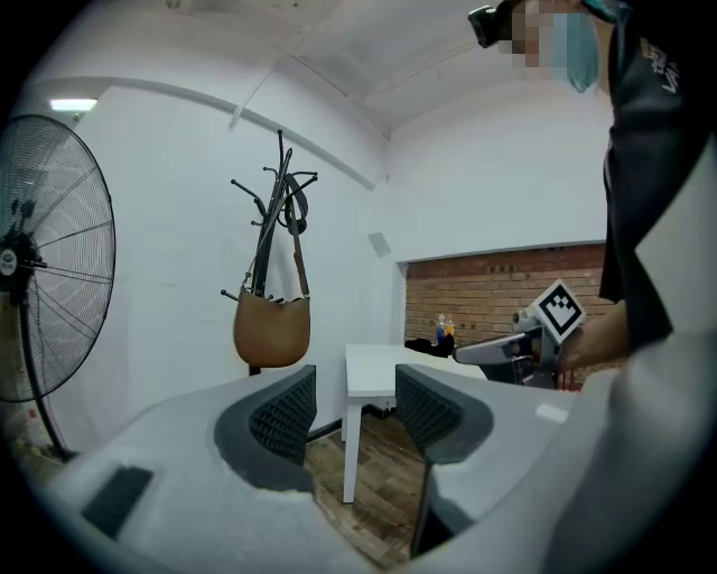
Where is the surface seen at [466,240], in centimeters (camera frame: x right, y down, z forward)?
(78.4, -32.9, 108.6)

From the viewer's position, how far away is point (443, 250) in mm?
1199

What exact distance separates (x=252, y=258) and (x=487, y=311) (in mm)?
1530

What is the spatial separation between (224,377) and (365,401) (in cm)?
118.2

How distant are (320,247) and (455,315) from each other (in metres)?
1.115

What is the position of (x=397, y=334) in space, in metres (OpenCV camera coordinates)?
(0.338, 0.429, 1.429)

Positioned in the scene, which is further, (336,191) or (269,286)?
(336,191)

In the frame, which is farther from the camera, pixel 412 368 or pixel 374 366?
pixel 374 366

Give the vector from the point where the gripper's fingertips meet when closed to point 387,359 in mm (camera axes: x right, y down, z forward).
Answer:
(143, 337, 738)

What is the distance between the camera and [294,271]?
37.97 inches

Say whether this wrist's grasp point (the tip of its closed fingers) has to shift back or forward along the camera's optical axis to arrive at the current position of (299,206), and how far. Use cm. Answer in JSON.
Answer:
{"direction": "forward", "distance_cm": 56.1}

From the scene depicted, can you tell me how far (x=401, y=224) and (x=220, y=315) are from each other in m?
1.485

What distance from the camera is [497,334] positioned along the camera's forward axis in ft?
3.143

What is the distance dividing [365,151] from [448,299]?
1558 mm

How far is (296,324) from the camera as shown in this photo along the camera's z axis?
558 mm

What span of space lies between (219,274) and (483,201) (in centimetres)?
171.9

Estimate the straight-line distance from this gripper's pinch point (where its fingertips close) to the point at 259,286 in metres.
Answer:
0.599

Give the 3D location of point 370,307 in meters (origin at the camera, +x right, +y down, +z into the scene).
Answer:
(0.100, 0.189, 1.433)

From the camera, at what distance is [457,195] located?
3.741ft

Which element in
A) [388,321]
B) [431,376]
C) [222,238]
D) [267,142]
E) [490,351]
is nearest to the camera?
[431,376]

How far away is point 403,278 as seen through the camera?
1.527 metres

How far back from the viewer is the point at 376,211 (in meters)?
1.509

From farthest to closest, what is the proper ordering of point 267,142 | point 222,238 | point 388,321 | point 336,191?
point 388,321, point 336,191, point 267,142, point 222,238

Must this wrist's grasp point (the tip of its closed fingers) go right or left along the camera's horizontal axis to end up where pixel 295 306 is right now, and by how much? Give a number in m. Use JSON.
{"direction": "left", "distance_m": 0.233}

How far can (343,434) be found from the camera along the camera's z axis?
0.983m

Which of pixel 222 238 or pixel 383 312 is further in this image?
pixel 383 312

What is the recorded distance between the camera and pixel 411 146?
1.466m
